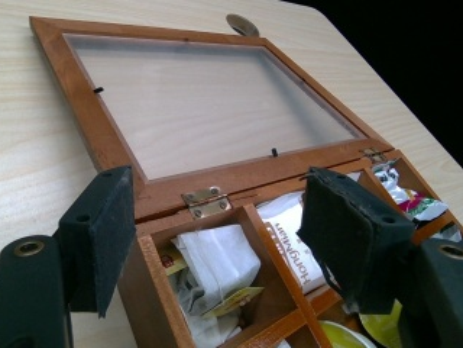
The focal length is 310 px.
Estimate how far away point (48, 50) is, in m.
0.211
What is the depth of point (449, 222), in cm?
24.4
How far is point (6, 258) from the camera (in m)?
0.063
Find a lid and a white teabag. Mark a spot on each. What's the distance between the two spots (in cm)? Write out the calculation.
Lid: pixel (143, 86), depth ≈ 24.9 cm
White teabag: pixel (222, 260), depth ≈ 15.0 cm
Offset across the image ≈ 12.3 cm
Depth offset = 24.9 − 15.0 = 9.9 cm
Distance = √(offset across the image² + depth offset²) = √(12.3² + 9.9²) = 15.8 cm
